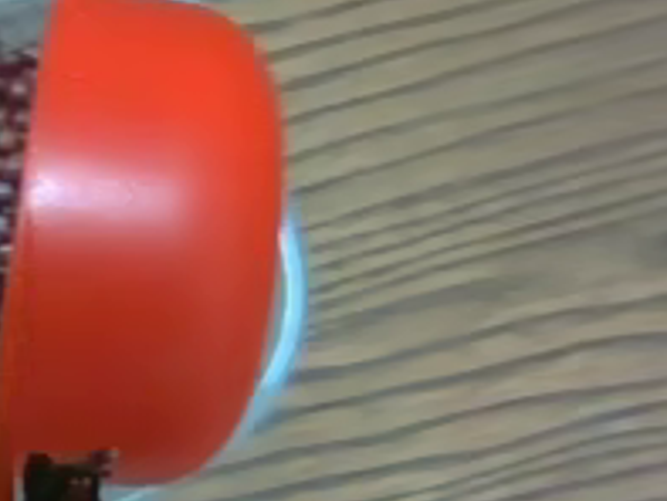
(1) Depth estimate for the spot at (519, 353), please. I need it in m. Tell me briefly.
Solution: Around 0.335 metres.
(2) Along the viewing direction, how far away is the spot at (353, 499)? I need it in m. Tell me briefly.
Solution: 0.311 metres from the camera.
(3) Which of these two is further from the camera: the spot at (120, 86), the spot at (319, 242)? Answer in a sentence.
Solution: The spot at (319, 242) is more distant.
(4) Give the depth of the spot at (79, 492) relative to the camera. I need it in m. Tell me briefly.
Solution: Roughly 0.087 metres.
(5) What is the depth value of the spot at (563, 76)? I need it in m. Answer in a sentence.
Solution: It's roughly 0.354 metres from the lens.
(6) what is distance between the spot at (120, 86) and the spot at (516, 428)
I need it in m. Answer in a sentence.
Solution: It comes to 0.235 metres.
(7) Find the distance between the spot at (516, 428) and the camera. I need it in m. Tell me briefly.
Solution: Looks like 0.331 metres.
(8) Please estimate how far the spot at (519, 353) lies from the spot at (79, 492). I need it in m. Tell me briefly.
Solution: Somewhere around 0.257 metres.
